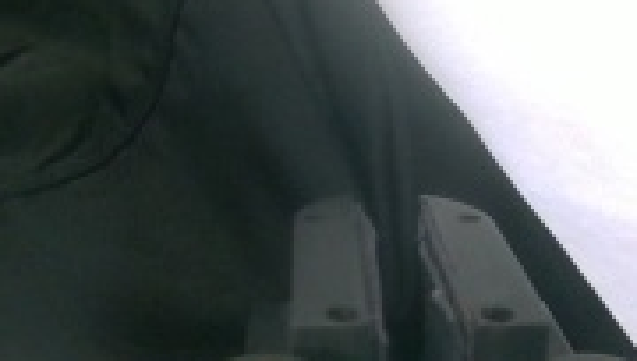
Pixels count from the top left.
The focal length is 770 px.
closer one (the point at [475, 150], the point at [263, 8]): The point at [475, 150].
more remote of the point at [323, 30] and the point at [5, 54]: The point at [5, 54].
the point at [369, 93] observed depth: 159 mm.
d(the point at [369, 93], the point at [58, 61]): 82 mm.
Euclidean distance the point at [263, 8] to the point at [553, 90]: 70 mm.
